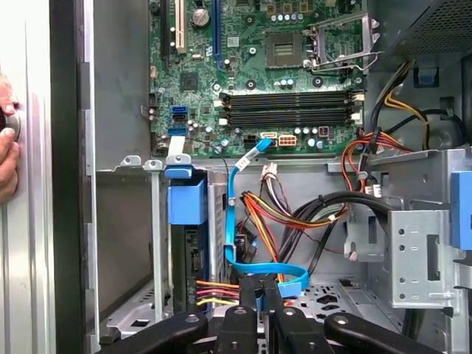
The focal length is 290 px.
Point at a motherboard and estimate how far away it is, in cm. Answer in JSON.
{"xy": [246, 71], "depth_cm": 33.7}
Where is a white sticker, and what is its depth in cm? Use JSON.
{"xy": [245, 161], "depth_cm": 28.8}
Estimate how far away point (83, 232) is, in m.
0.195
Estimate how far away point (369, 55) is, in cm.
30.0
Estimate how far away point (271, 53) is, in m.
0.332
